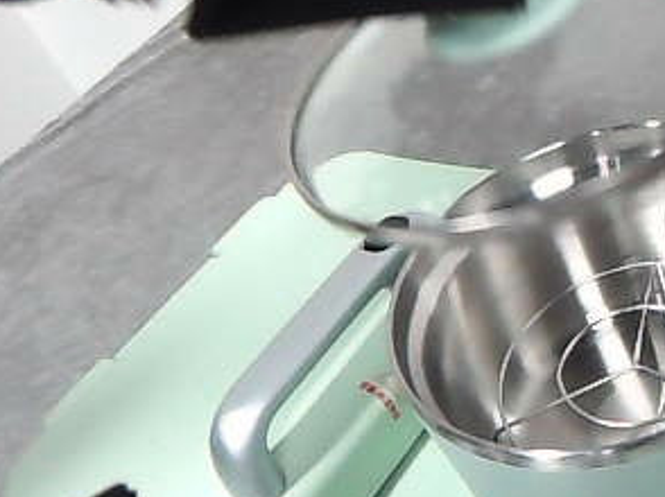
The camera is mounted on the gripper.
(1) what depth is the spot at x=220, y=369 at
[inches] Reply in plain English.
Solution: The spot at x=220, y=369 lies at roughly 18 inches from the camera.
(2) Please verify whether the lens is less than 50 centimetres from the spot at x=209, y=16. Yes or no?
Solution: Yes
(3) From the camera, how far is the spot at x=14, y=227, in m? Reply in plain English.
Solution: From the viewpoint of this photo, the spot at x=14, y=227 is 0.86 metres away.
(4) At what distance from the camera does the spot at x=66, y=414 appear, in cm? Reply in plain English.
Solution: The spot at x=66, y=414 sits 49 centimetres from the camera.
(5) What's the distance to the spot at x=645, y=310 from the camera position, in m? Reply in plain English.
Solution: The camera is separated from the spot at x=645, y=310 by 0.37 metres.
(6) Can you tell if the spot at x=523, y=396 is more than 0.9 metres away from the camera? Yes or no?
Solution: No
